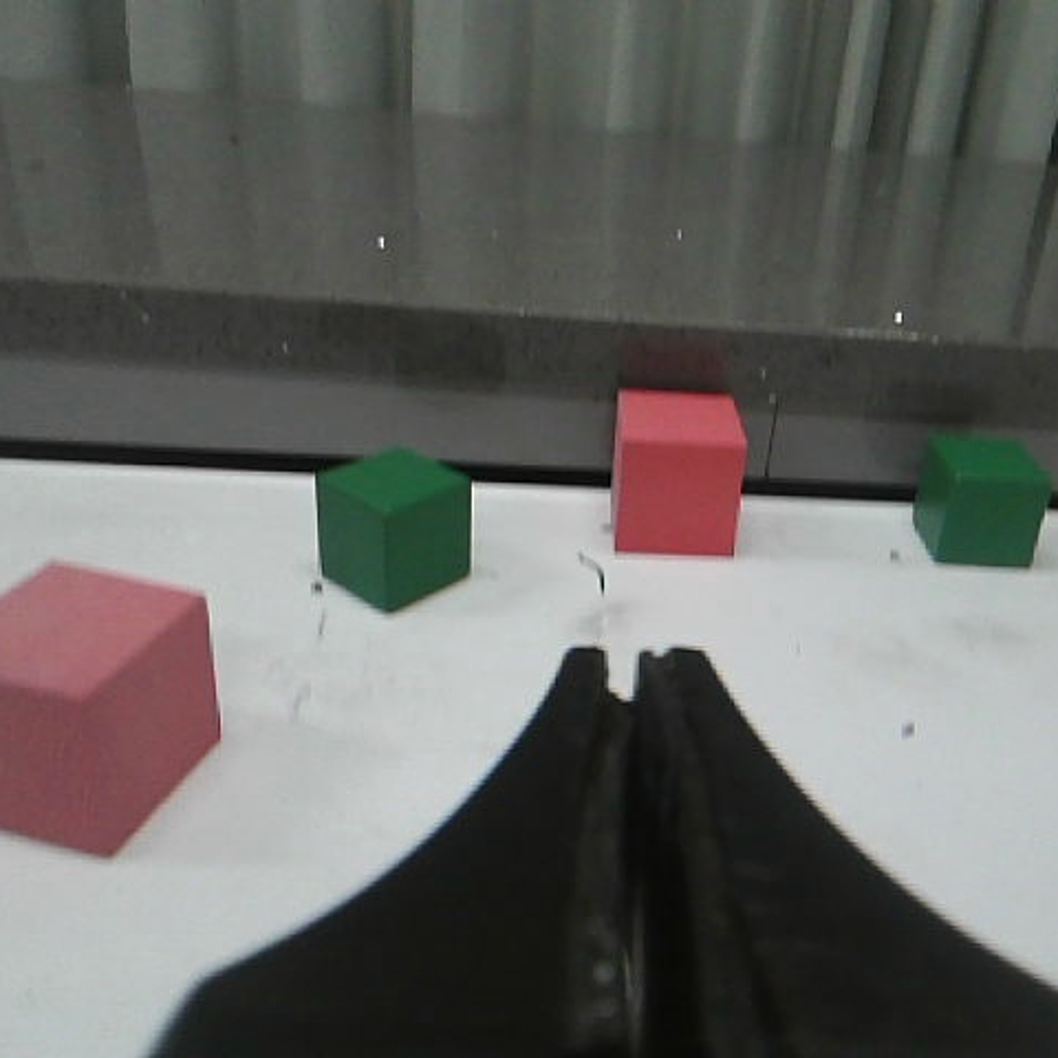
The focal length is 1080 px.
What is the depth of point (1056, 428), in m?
0.584
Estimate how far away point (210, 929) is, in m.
0.313
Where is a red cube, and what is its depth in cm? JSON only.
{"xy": [80, 710], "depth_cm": 31.1}
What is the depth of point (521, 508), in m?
0.560
